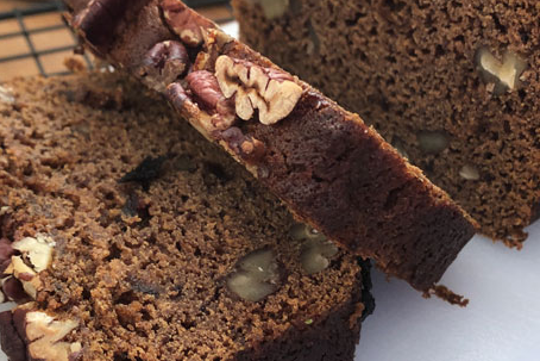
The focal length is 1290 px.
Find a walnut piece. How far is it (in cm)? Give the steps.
Position in the image: (257, 89)
Endpoints: (214, 69), (294, 106)
Size in the image = √((294 − 214)² + (106 − 69)²) = 88 px
Physical size ≈ 2.3 cm
Depth = focal length × physical size ÷ size in the image = 1290 × 2.3 ÷ 88 = 33.7 cm
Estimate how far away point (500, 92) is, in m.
0.382
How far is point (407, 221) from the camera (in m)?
0.345
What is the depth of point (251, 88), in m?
0.340
